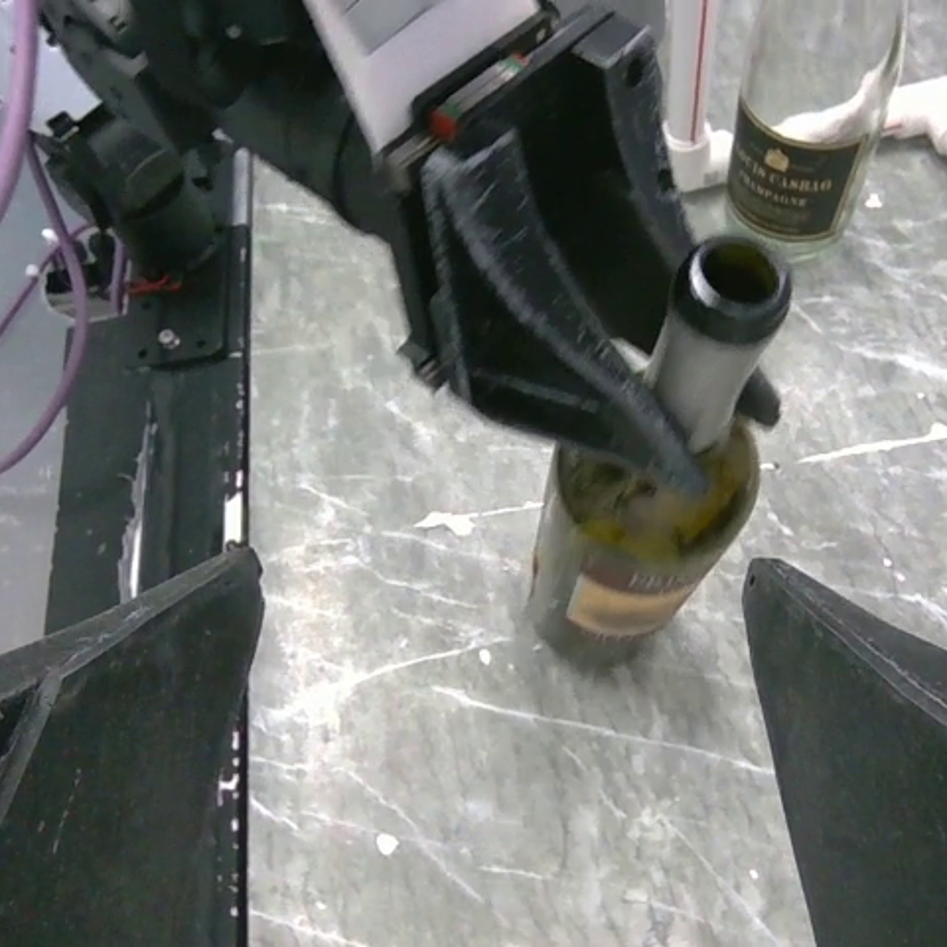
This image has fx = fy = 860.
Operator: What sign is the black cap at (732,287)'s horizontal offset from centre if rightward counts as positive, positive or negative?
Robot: positive
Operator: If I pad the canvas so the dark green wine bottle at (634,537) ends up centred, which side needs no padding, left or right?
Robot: left
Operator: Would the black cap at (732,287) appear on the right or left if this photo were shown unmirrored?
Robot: right
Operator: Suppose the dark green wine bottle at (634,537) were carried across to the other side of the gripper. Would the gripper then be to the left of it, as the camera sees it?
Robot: no
